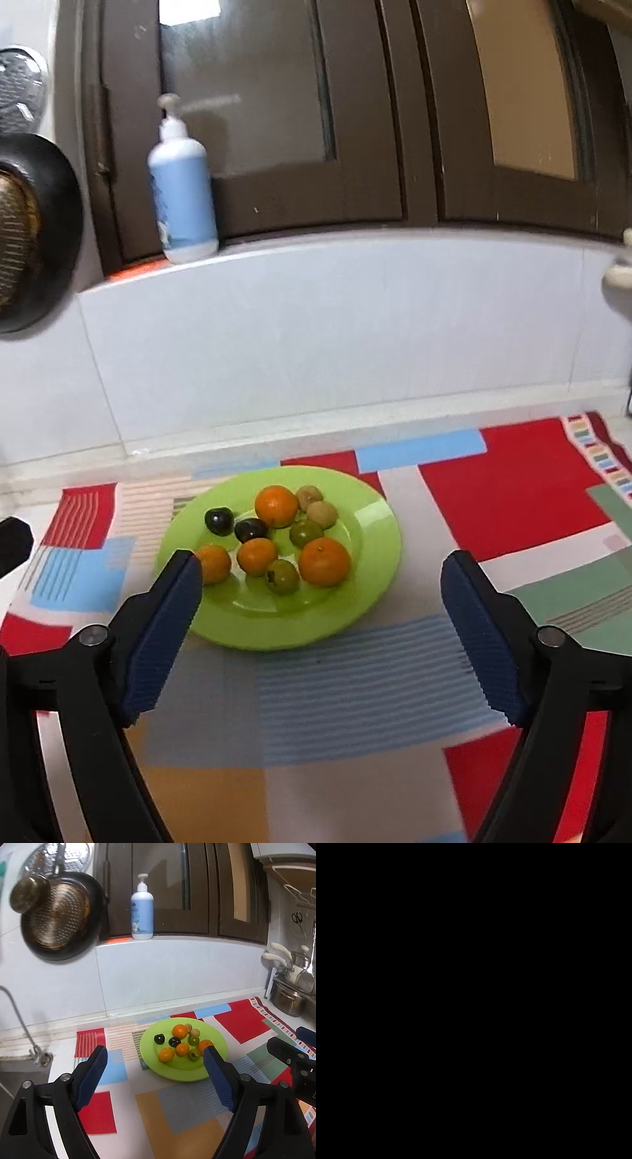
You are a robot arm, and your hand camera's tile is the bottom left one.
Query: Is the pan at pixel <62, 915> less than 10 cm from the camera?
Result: No
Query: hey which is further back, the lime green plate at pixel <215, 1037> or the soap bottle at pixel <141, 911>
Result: The lime green plate
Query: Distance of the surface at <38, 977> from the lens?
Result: 30.5 cm
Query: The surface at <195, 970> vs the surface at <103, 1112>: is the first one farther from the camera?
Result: Yes
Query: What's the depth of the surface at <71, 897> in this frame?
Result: 21.8 cm
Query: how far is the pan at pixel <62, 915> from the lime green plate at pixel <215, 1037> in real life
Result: 47.9 cm
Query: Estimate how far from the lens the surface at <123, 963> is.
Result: 37.5 cm
